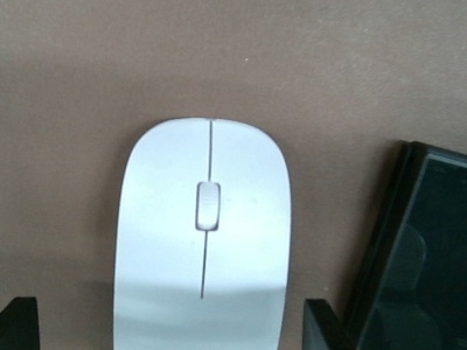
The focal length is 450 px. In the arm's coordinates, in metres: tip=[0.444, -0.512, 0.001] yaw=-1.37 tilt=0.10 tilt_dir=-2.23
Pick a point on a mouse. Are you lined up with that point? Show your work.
Mouse: pixel (204, 209)
Where the gripper would land: (171, 332)
Gap right in the image ≈ 0.011 m
Gap up in the image ≈ 0.051 m
Image right, in the arm's axes = (cos(yaw), sin(yaw)) = (cos(-1.37), sin(-1.37)) = (0.199, -0.980)
Image up, in the arm's axes = (-sin(yaw), cos(yaw)) = (0.980, 0.199)
Move = gap right × image right + gap up × image up = 0.011 × (0.199, -0.980) + 0.051 × (0.980, 0.199) = (0.052, -0.001) m
New position = tip + move = (0.444, -0.512) + (0.052, -0.001) = (0.496, -0.513) m
Length of the move = √(0.052² + (-0.001)²) = 0.052 m
Lined up (within 0.02 m)? 0.052 ≥ 0.02, so no
